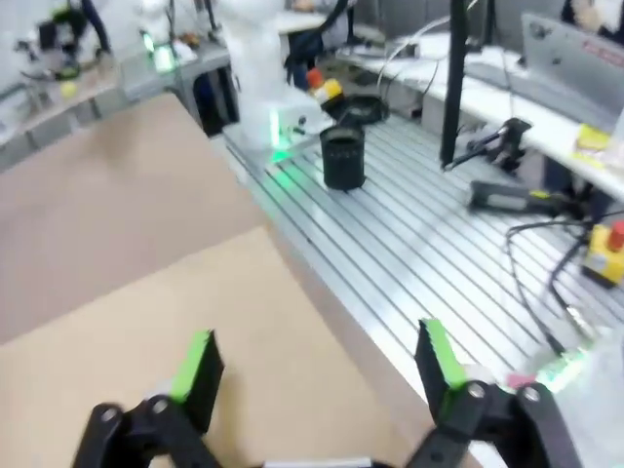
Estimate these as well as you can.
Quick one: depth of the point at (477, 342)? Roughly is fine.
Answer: The point at (477, 342) sits about 40 centimetres away.
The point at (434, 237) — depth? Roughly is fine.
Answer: It's roughly 54 centimetres from the lens.
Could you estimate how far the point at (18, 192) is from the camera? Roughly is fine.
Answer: I'd estimate 51 centimetres.
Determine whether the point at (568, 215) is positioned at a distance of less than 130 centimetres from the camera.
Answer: Yes.
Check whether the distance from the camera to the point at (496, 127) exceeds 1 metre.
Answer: No.
